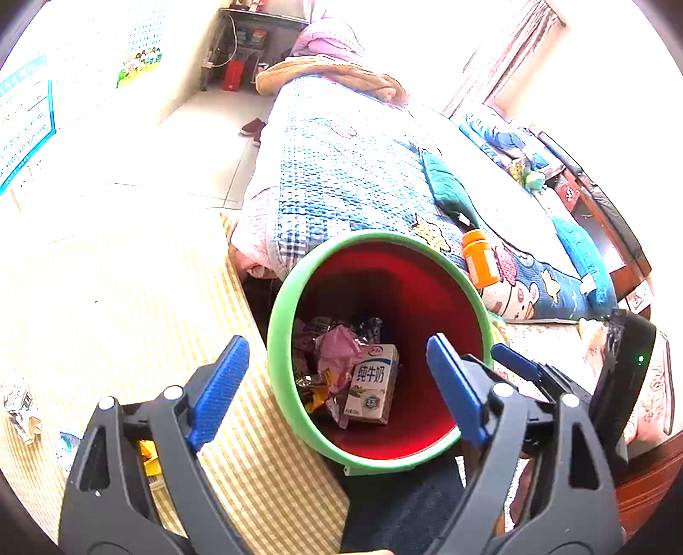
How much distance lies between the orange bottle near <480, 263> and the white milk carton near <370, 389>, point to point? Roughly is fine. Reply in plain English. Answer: The orange bottle near <480, 263> and the white milk carton near <370, 389> are 0.32 m apart.
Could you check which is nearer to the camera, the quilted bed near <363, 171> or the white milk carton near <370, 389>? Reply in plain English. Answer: Comparing how far the quilted bed near <363, 171> and the white milk carton near <370, 389> are from the camera, the nearer is the white milk carton.
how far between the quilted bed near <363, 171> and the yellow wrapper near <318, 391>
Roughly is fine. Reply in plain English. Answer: The segment joining the quilted bed near <363, 171> and the yellow wrapper near <318, 391> has a length of 0.41 m.
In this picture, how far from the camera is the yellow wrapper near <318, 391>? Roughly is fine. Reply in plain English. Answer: The camera is separated from the yellow wrapper near <318, 391> by 0.29 m.
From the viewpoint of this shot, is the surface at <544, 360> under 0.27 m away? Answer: no
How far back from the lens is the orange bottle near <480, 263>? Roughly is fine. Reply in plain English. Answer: The photo places the orange bottle near <480, 263> at a depth of 0.46 m.
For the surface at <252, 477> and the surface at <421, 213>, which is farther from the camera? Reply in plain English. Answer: Between the surface at <252, 477> and the surface at <421, 213>, the object deeper in the scene is the surface at <421, 213>.
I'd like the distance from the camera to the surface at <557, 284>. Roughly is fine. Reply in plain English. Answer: From where the picture was taken, the surface at <557, 284> is about 0.75 m away.
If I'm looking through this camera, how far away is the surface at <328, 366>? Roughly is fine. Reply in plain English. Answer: From the viewpoint of this photo, the surface at <328, 366> is 0.30 m away.
